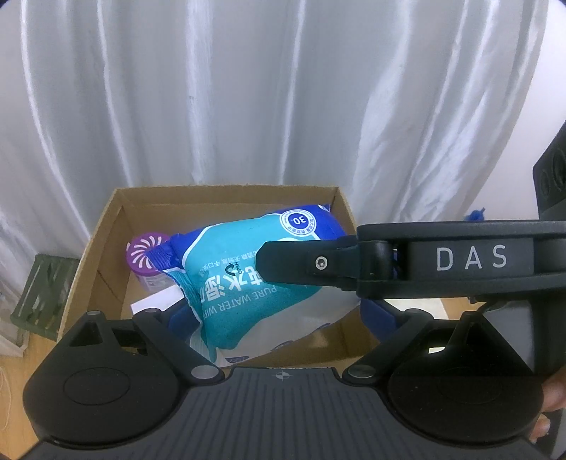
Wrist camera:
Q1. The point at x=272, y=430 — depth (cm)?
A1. approximately 4.2 cm

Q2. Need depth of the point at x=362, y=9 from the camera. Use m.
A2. approximately 0.271 m

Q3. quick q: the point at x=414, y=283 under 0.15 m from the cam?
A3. yes

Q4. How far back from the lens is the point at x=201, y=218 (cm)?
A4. approximately 31.8 cm

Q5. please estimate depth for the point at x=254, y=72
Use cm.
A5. approximately 34.2 cm

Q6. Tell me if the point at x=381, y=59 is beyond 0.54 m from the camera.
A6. no

